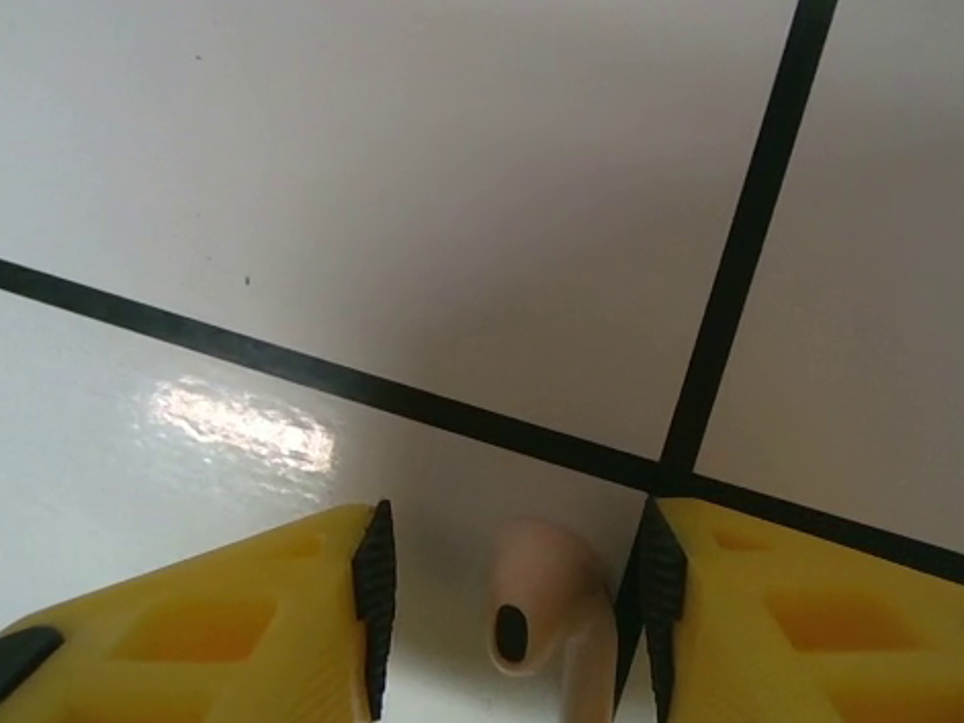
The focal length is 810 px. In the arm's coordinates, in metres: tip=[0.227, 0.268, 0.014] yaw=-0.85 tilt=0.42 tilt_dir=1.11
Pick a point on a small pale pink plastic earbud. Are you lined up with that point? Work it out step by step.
Small pale pink plastic earbud: pixel (547, 576)
Going straight down, the gripper lands at: (519, 537)
Gap right in the image ≈ 0.003 m
Gap up in the image ≈ -0.004 m
Image right, in the arm's axes = (cos(yaw), sin(yaw)) = (cos(-0.85), sin(-0.85)) = (0.660, -0.751)
Image up, in the arm's axes = (-sin(yaw), cos(yaw)) = (0.751, 0.660)
Move = gap right * image right + gap up * image up = 0.003 * (0.660, -0.751) + (-0.004) * (0.751, 0.660) = (-0.001, -0.005) m
Goal = tip + move = (0.227, 0.268) + (-0.001, -0.005) = (0.226, 0.263) m
Length of the move = sqrt((-0.001)^2 + (-0.005)^2) = 0.005 m
Lined up (within 0.02 m)? 0.005 < 0.02, so yes
